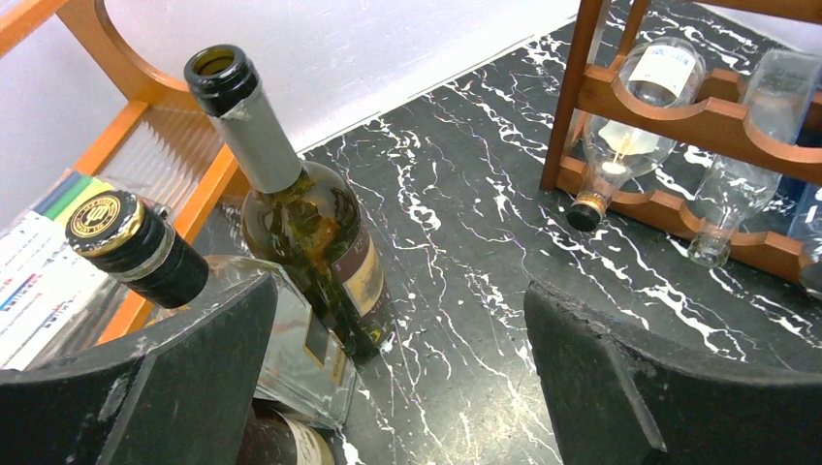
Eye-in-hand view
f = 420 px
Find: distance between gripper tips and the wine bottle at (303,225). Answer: 10.7 cm.
